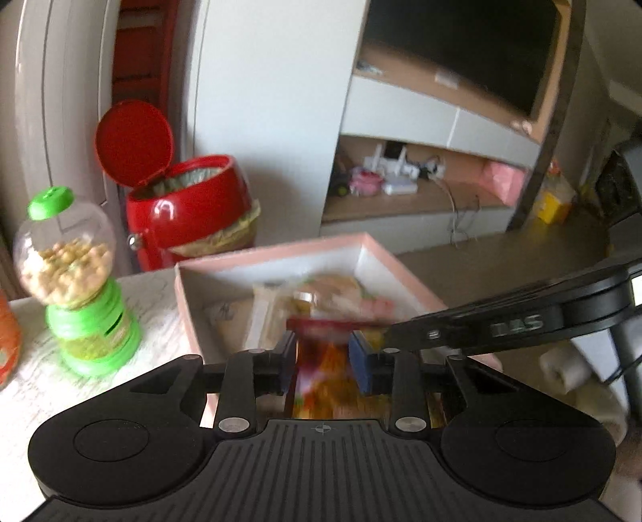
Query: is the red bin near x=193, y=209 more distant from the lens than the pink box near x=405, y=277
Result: yes
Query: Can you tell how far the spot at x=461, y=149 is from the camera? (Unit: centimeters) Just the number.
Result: 118.7
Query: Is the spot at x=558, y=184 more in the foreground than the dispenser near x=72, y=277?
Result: no
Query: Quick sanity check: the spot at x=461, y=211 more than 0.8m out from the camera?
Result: yes
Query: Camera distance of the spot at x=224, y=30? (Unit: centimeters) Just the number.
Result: 52.0
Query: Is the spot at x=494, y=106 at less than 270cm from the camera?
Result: yes
